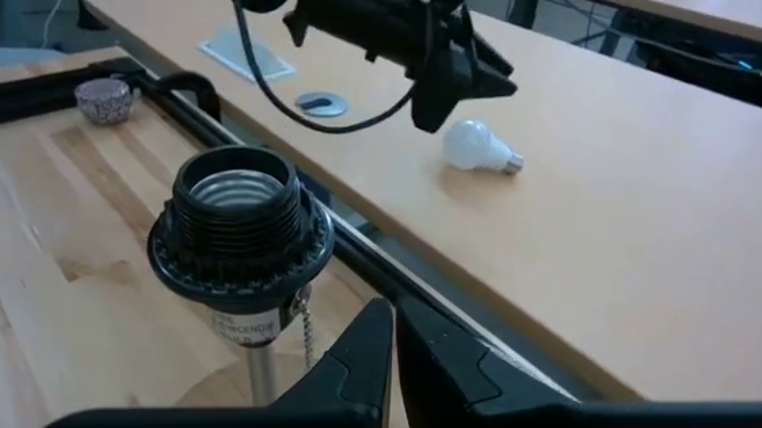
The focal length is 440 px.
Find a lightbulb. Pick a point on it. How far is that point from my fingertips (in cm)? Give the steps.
Where the fingertips would meet: pixel (404, 315), depth ≈ 10.9 cm
Lightbulb: pixel (475, 149), depth ≈ 50.2 cm
Forward = object depth - fingertip depth = 50.2 - 10.9 = 39.3 cm
Right of the fingertips ≈ 11.9 cm
Down from the fingertips ≈ -12.1 cm
Straight-line distance = √(forward² + right² + down²) = √(39.3² + 11.9² + (-12.1)²) = 42.8 cm
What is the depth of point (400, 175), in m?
0.506
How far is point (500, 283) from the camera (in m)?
0.395
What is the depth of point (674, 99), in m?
0.752
